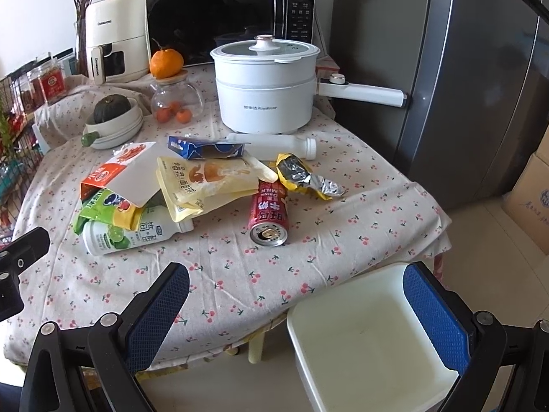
| the white pot @ column 266, row 78 z distance from camera | 436 mm |
| length (the red drink can @ column 268, row 218) | 84 mm |
| width of the red drink can @ column 268, row 218 in scene | 45 mm |
